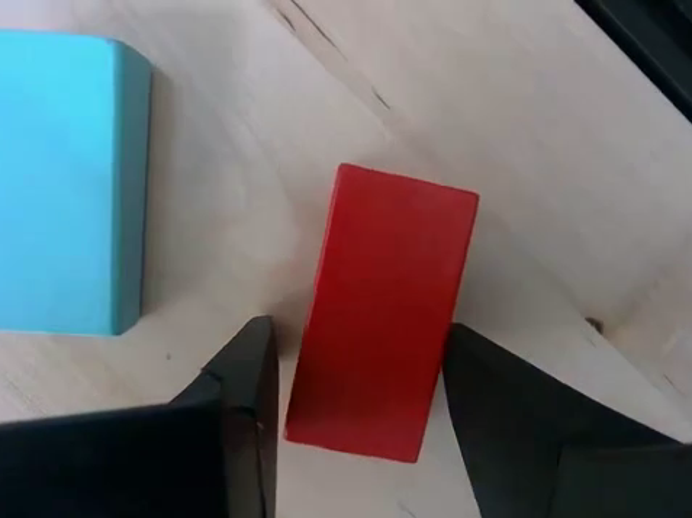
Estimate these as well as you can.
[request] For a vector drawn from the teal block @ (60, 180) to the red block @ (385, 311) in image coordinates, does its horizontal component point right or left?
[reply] Right.
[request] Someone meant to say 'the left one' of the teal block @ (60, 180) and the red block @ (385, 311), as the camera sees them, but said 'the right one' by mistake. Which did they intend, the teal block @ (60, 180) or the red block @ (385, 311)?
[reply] The teal block.
